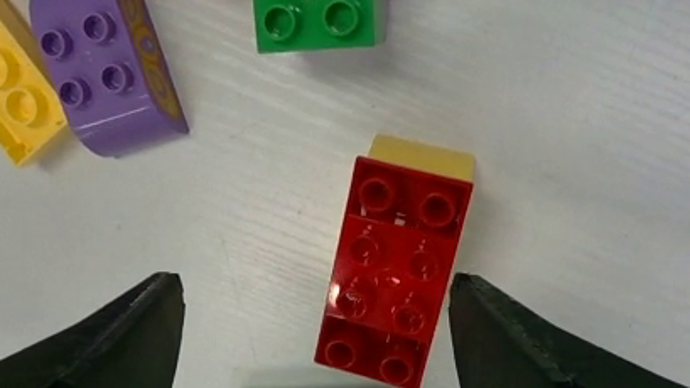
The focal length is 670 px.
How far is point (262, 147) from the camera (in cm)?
22.0
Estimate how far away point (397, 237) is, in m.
0.182
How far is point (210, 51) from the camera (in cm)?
21.6
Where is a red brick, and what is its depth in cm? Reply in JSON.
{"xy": [393, 275], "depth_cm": 18.2}
